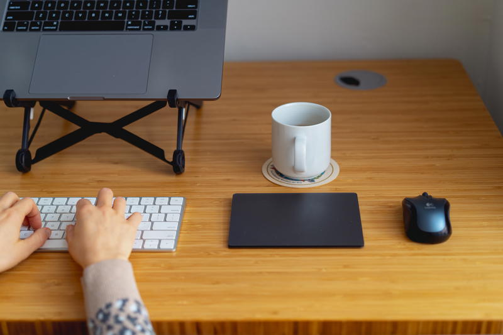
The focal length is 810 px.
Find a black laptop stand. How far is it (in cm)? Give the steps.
Location: (97, 127)
Edge pixels: (24, 129), (184, 129)
Span in pixels = 184 - 24 = 160 px
True span ≈ 25.8 cm
Distance from the camera = focal length × true span / span in pixels = 810 × 25.8 / 160 = 130.6 cm
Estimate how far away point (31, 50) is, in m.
1.293
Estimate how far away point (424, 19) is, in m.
1.584
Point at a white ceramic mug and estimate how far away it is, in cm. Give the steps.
Location: (301, 139)
Edge pixels: (300, 178), (302, 102)
Span in pixels = √((302 - 300)² + (178 - 102)²) = 76 px
True span ≈ 11.3 cm
Distance from the camera = focal length × true span / span in pixels = 810 × 11.3 / 76 = 120.4 cm
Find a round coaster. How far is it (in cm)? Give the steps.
Location: (300, 182)
Edge pixels: (263, 175), (336, 176)
Span in pixels = √((336 - 263)² + (176 - 175)²) = 73 px
True span ≈ 11.2 cm
Distance from the camera = focal length × true span / span in pixels = 810 × 11.2 / 73 = 124.3 cm
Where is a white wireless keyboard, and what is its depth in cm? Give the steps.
Location: (147, 232)
Edge pixels: (21, 227), (181, 222)
Span in pixels = √((181 - 21)² + (227 - 222)²) = 160 px
True span ≈ 22.8 cm
Distance from the camera = focal length × true span / span in pixels = 810 × 22.8 / 160 = 115.4 cm
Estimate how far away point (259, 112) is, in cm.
142.3
